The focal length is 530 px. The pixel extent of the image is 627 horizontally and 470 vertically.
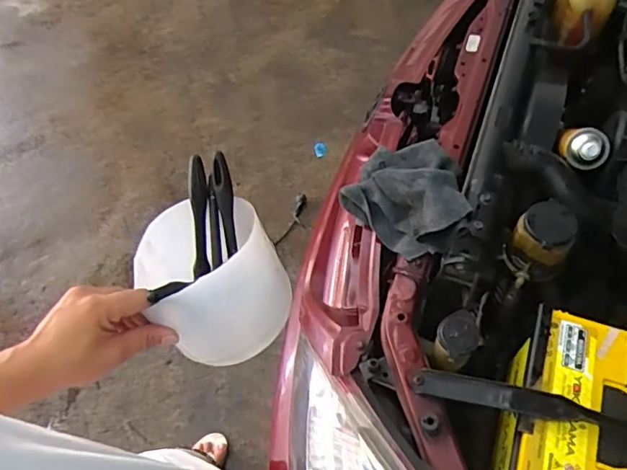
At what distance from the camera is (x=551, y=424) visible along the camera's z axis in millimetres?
626

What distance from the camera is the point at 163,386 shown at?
160.7 cm

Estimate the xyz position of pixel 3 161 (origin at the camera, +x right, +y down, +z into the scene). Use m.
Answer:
(-1.197, -0.282, 2.042)

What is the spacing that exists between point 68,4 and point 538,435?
103.79 inches

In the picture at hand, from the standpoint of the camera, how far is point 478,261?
29.36 inches

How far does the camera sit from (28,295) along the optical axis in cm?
175.4

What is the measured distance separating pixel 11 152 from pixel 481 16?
181.5cm

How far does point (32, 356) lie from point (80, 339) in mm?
45

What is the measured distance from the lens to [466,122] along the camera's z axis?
931 mm

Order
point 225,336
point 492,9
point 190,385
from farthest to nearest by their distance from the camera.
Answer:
point 190,385, point 492,9, point 225,336

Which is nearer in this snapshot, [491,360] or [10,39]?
[491,360]

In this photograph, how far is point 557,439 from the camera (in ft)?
2.031

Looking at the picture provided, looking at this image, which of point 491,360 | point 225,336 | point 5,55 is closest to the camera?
point 225,336

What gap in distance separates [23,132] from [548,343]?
210.5 cm

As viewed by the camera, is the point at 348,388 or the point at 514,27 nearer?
the point at 348,388

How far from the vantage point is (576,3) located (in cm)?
102.6

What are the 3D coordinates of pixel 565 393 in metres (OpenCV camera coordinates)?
(0.308, 0.194, 0.648)

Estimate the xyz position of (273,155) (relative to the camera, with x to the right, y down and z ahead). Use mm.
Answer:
(-155, -309, 2055)

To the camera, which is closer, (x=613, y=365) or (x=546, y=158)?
(x=613, y=365)

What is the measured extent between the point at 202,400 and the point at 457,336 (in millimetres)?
1109

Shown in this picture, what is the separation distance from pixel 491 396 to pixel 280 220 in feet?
4.254

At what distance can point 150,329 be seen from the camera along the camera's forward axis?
0.537 meters

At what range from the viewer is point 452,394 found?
2.189ft
